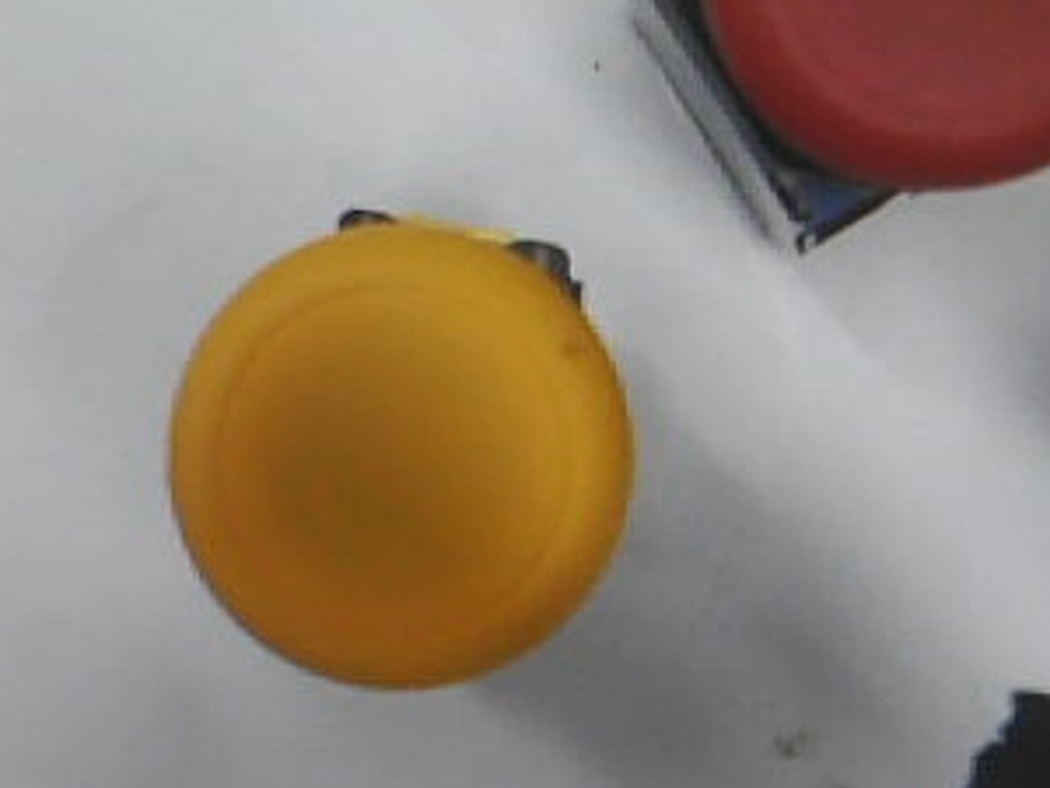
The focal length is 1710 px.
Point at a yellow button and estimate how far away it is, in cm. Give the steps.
Pixel: (397, 439)
Edges: (402, 225), (402, 684)
Apparent size = 684 - 225 = 459 px
Physical size: about 3.7 cm
Distance = focal length * physical size / apparent size = 1710 * 3.7 / 459 = 13.8 cm
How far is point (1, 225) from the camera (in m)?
0.216
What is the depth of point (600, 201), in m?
0.211
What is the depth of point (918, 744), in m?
0.211
